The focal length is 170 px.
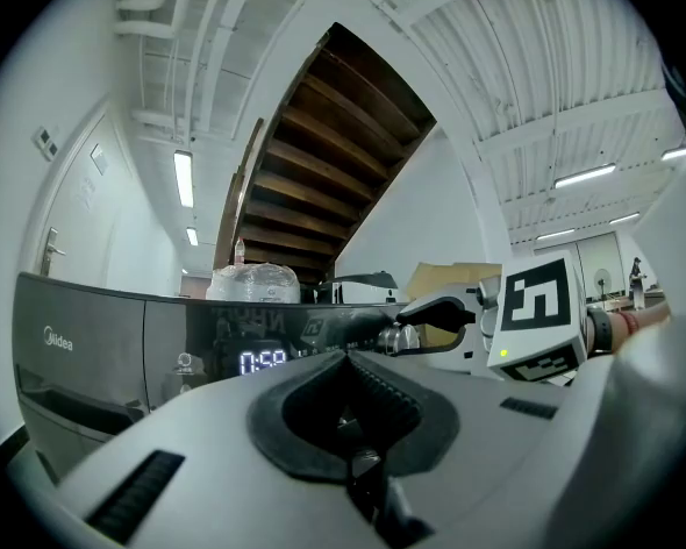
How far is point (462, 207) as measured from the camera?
3.930 feet

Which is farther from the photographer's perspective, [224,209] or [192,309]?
[224,209]

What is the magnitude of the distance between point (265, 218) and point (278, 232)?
0.27 meters

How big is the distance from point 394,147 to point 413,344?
1728 mm

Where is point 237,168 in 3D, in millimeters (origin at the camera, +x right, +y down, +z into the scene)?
(-1229, -1235, 1646)

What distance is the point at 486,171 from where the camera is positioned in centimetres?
153.8

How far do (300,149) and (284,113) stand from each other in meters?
0.33

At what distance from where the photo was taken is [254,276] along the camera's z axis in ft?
3.01

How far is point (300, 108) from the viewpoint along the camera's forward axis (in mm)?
946

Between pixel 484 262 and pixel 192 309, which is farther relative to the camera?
pixel 484 262

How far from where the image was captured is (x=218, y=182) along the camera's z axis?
1893mm

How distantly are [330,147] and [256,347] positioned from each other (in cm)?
152.3

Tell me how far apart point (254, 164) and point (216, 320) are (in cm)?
137.2

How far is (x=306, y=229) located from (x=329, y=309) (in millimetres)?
1674

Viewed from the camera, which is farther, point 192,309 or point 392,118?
point 392,118

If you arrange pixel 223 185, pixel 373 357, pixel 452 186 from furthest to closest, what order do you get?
1. pixel 223 185
2. pixel 452 186
3. pixel 373 357

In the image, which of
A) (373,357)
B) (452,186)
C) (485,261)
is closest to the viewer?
(373,357)

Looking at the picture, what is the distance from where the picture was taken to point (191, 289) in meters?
4.20

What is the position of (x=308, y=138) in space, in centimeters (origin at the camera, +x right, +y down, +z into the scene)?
(-26.2, -103.9, 111.2)

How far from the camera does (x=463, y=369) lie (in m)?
0.13

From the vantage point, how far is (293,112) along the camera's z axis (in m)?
0.92

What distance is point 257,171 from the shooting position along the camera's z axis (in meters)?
1.10

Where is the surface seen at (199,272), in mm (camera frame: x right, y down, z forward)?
(-4309, -14, 4368)
